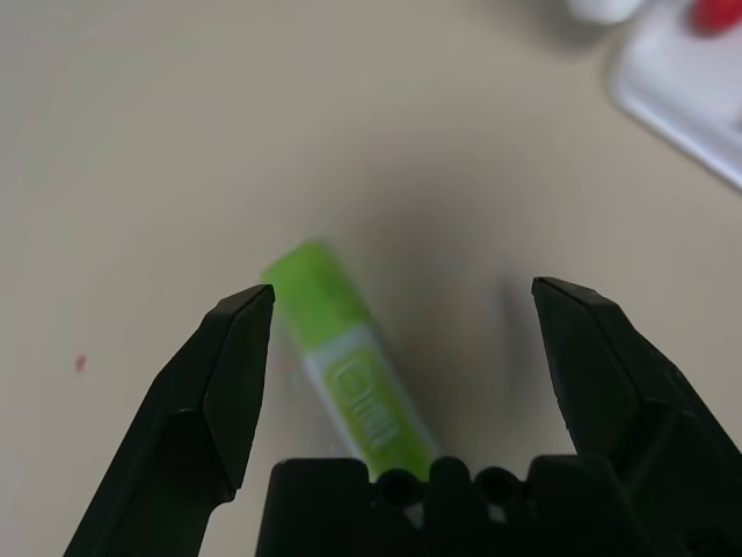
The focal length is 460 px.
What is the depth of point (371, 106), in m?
0.171
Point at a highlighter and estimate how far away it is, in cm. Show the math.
Pixel: (349, 359)
Edges: (314, 387), (383, 351)
Span in pixels = √((383 − 314)² + (387 − 351)²) = 78 px
True span ≈ 2.5 cm
Depth = focal length × true span / span in pixels = 460 × 2.5 / 78 = 14.7 cm
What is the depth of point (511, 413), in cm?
14.8
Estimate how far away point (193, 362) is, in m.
0.087
